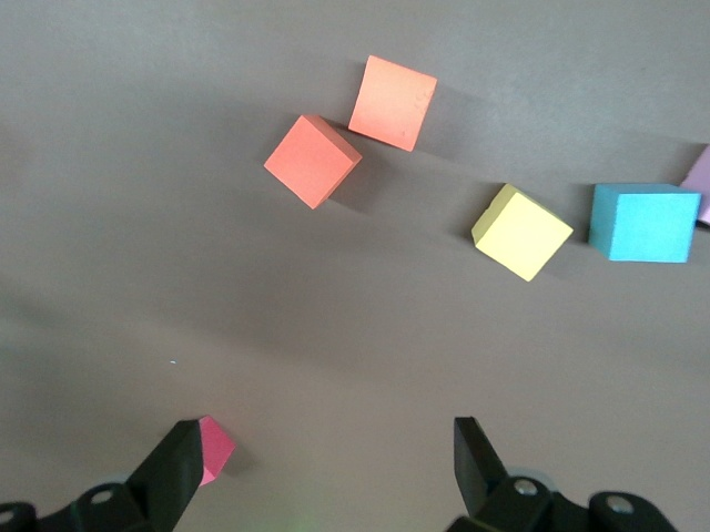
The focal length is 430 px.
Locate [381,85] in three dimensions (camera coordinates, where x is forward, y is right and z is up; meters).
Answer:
(0.359, 0.020, 0.153)

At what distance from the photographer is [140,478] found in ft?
0.374

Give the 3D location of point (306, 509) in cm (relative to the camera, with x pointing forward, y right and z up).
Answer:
(60.6, -7.2, -34.4)

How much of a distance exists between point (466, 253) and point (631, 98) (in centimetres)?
20.2

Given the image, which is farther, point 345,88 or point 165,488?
point 345,88

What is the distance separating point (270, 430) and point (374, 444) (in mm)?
141

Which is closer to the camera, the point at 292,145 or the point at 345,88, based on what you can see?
the point at 292,145

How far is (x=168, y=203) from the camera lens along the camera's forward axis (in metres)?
0.490

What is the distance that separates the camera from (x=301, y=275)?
19.28 inches

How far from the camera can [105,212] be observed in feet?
1.663

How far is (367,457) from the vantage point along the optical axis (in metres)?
0.556

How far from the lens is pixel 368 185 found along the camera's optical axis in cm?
44.6

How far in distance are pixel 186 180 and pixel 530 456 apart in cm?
51.6

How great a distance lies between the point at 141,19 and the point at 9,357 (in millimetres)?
504

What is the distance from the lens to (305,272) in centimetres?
48.8

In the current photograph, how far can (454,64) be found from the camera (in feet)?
1.301

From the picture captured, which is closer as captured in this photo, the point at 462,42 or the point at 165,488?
the point at 165,488
